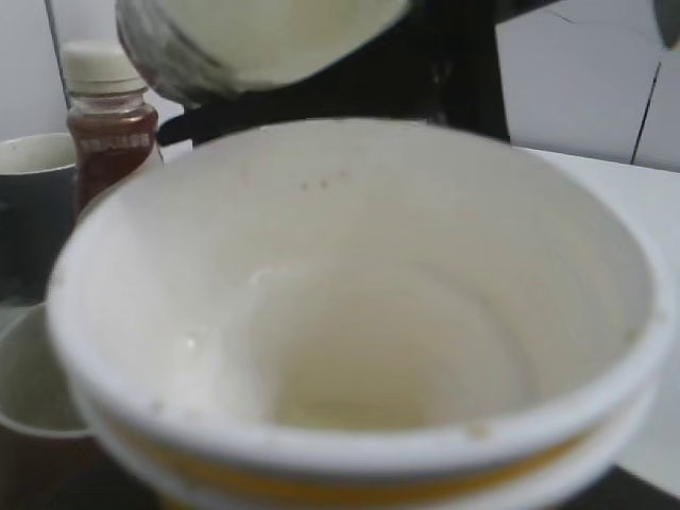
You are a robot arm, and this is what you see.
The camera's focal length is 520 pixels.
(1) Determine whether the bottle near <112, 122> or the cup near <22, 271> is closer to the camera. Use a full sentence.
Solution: Checking the bottle near <112, 122> against the cup near <22, 271>, the one with less depth is the bottle.
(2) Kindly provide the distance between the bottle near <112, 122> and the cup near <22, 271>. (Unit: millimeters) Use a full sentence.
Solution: The distance of the bottle near <112, 122> from the cup near <22, 271> is about 149 mm.
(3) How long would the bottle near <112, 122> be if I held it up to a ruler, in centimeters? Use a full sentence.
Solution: The estimate for the length of the bottle near <112, 122> is 5.6 cm.
